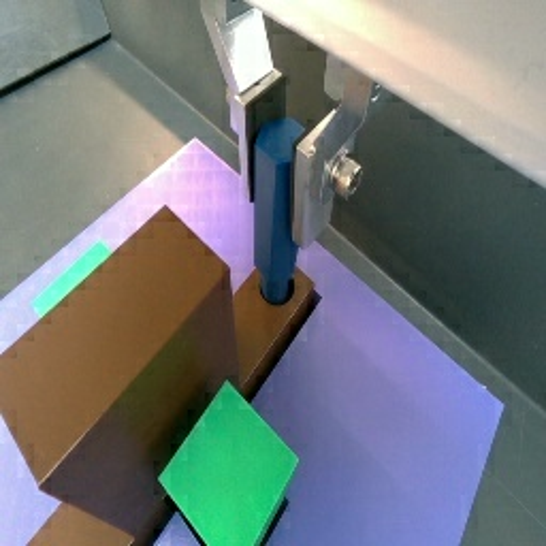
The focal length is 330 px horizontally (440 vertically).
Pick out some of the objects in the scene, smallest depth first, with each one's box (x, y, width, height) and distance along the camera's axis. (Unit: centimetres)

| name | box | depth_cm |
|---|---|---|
| brown rectangular block | [0, 209, 239, 326] | 7.7 |
| green block | [160, 382, 139, 164] | 9.8 |
| green block | [32, 241, 79, 77] | 13.0 |
| purple board | [0, 141, 503, 405] | 15.7 |
| brown rectangular block | [235, 269, 83, 130] | 16.9 |

